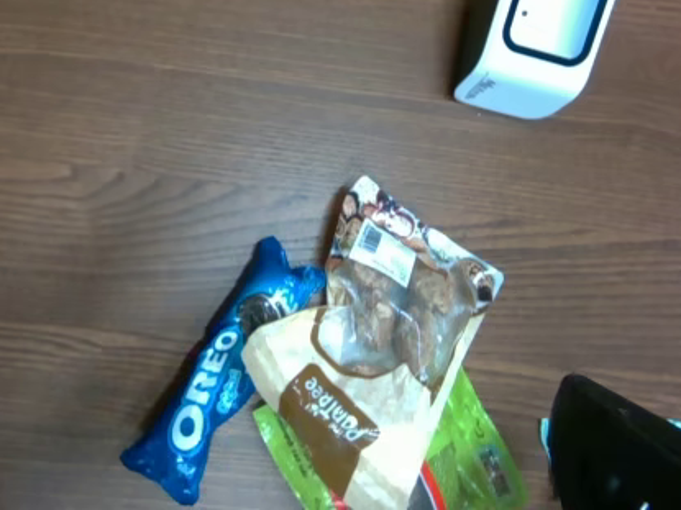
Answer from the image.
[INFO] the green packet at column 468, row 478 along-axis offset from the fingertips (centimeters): 20
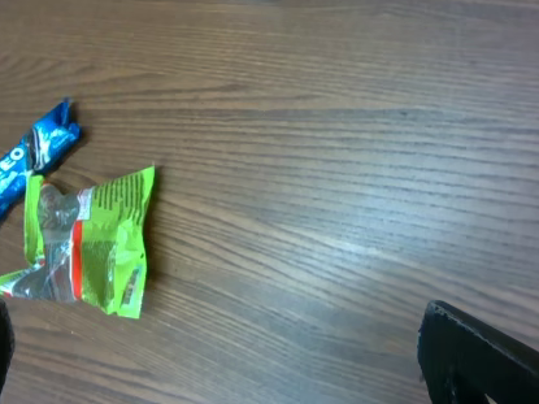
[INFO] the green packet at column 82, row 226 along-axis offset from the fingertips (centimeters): 25
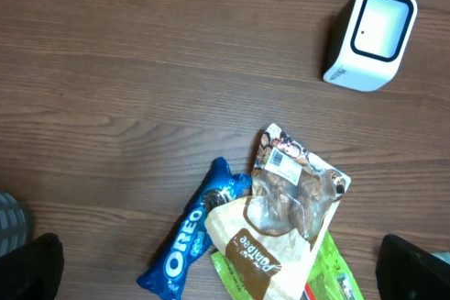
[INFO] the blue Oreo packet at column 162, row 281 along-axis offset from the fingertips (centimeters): 18
